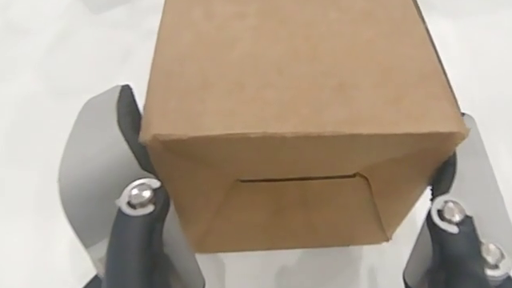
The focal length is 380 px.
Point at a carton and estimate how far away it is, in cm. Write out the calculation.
Position in the image: (293, 62)
Edges: (144, 101), (461, 114)
Apparent size = √((461 − 144)² + (114 − 101)²) = 317 px
Physical size ≈ 7.9 cm
Depth = focal length × physical size ÷ apparent size = 380 × 7.9 ÷ 317 = 9.5 cm
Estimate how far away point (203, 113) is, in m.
0.091
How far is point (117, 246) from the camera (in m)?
0.073
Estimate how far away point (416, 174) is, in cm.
10.8
